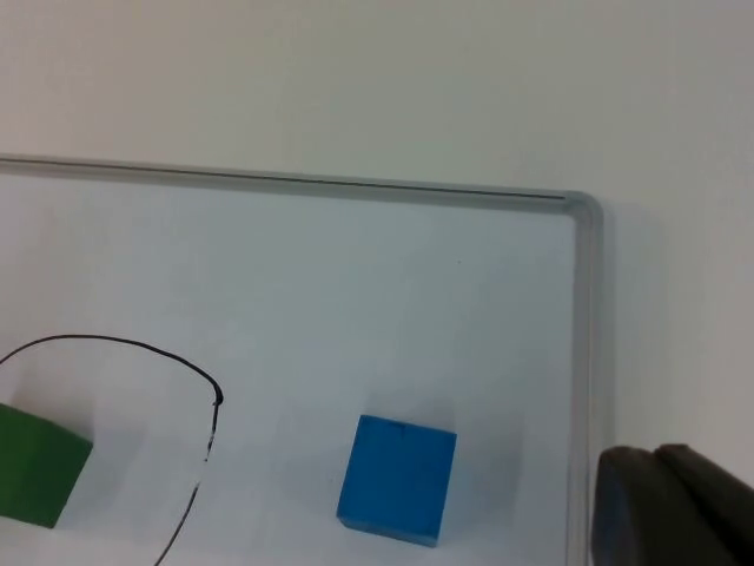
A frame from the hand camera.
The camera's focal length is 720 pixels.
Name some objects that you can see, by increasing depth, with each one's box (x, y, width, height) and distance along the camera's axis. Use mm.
1. blue cube: [337, 415, 119, 132]; 343 mm
2. green cube: [0, 404, 93, 124]; 376 mm
3. whiteboard: [0, 173, 576, 393]; 443 mm

